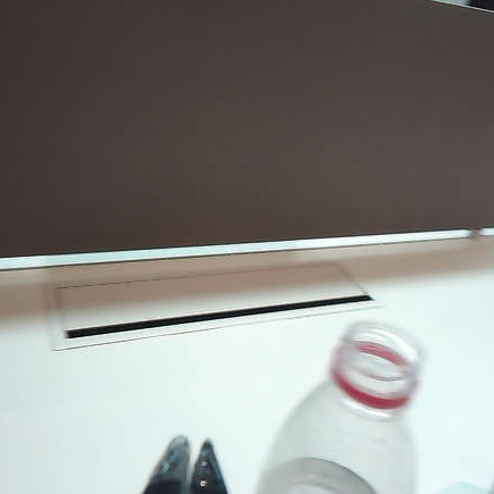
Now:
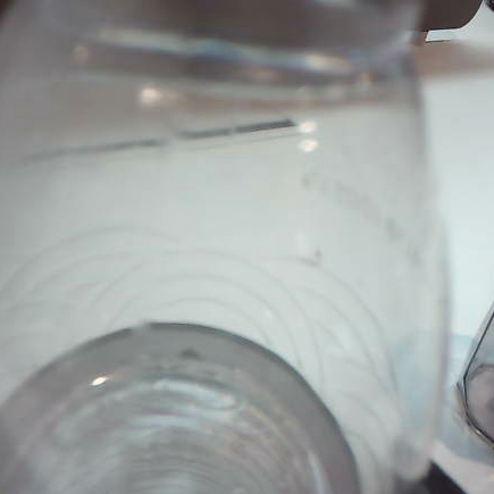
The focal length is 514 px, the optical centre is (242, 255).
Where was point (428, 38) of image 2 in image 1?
[483, 233]
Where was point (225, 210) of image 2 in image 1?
[317, 374]
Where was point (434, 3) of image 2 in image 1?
[487, 210]
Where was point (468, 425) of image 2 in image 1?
out of view
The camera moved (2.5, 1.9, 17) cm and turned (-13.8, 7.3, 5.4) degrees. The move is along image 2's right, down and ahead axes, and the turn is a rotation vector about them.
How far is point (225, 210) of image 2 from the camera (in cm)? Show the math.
Same point in image 1: (317, 374)
Lens distortion: small
Without the rotation = (317, 374) rotated by (13.8, -7.3, -5.4) degrees = (254, 243)
Disparity in y = 243 - 210 = 33 px
Pixels from centre = 243 - 255 = -12 px
Depth = (focal length · move down - pixels from centre · move ahead) / disparity = (514 · 1.9 - (-12) · 17) / 33 = (976.6 - (-204)) / 33 = 1180.6 / 33 = 35.8 cm
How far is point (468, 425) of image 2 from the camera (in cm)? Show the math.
Same point in image 1: out of view, so can't triangulate
Depth ≈ 25.5 cm
